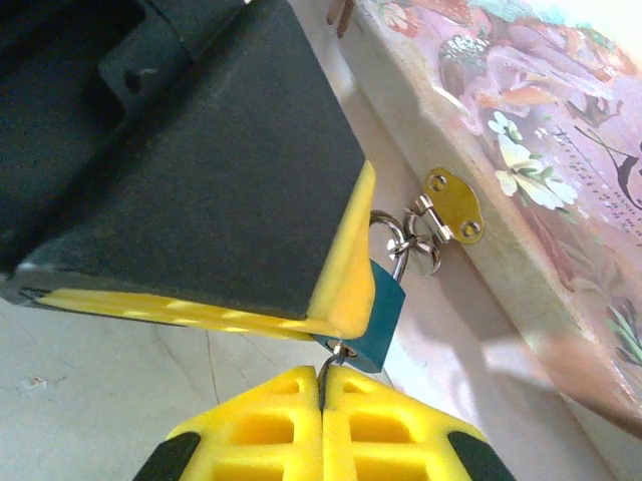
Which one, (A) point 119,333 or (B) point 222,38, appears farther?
(A) point 119,333

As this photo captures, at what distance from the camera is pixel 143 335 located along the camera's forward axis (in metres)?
0.133

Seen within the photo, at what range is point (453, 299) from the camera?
11.7 cm

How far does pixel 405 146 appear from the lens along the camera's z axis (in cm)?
11.6

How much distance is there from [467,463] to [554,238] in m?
0.069

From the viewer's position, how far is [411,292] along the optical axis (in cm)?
13.2

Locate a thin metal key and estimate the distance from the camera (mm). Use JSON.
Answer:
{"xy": [339, 357], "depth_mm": 100}

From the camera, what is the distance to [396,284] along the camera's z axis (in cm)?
11.0

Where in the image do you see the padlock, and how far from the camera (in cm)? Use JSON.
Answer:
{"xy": [383, 309], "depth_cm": 10.4}

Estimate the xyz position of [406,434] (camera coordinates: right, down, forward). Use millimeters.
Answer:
(16, 34, 69)

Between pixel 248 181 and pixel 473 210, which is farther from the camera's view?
pixel 473 210

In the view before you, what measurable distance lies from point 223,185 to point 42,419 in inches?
4.19

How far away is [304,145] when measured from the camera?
66mm

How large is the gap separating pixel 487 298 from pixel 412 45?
8.0cm

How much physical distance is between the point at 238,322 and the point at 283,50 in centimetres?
4.6

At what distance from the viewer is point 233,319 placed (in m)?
0.063

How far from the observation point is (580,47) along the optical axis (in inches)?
7.02

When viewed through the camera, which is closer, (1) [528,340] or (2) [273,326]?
(2) [273,326]

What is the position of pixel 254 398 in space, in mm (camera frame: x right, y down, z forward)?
(-12, 30, 76)
